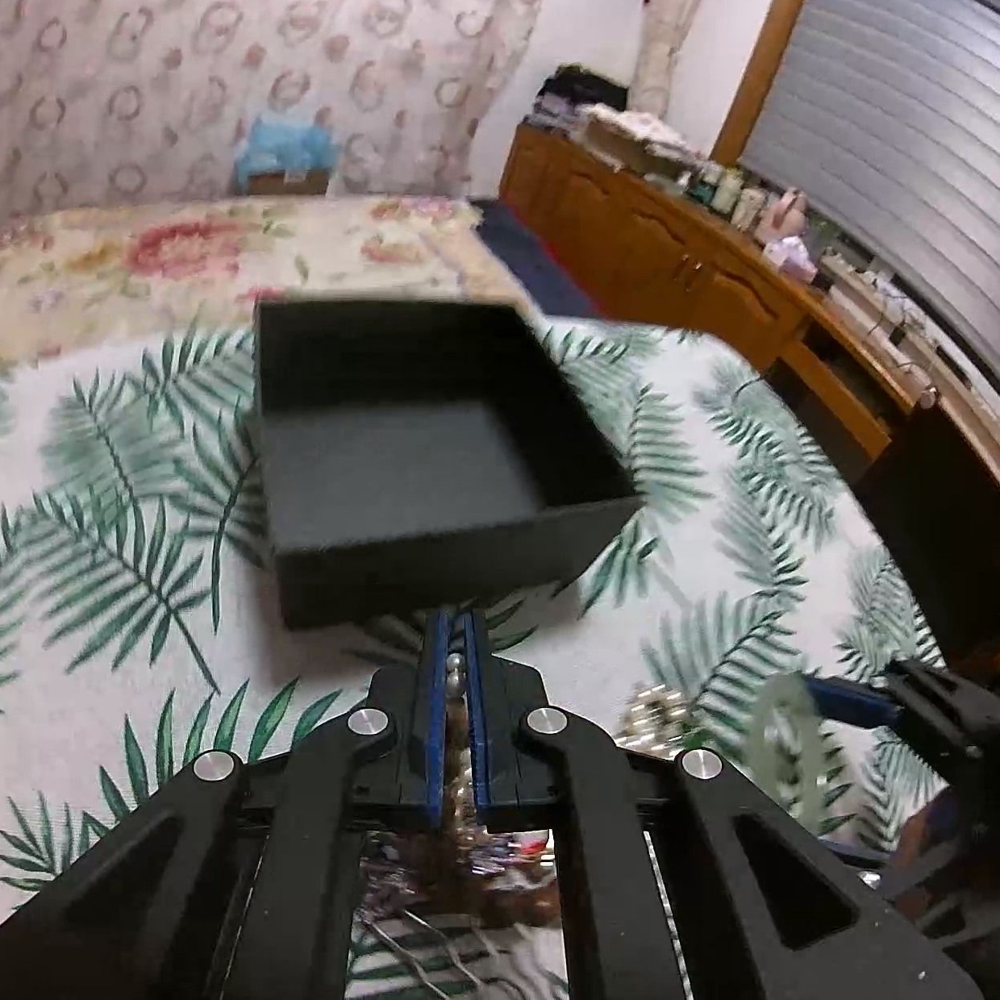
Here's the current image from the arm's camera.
width (the black box located at (436, 466)):
14.2 cm
the black box located at (436, 466) depth value:
23.0 cm
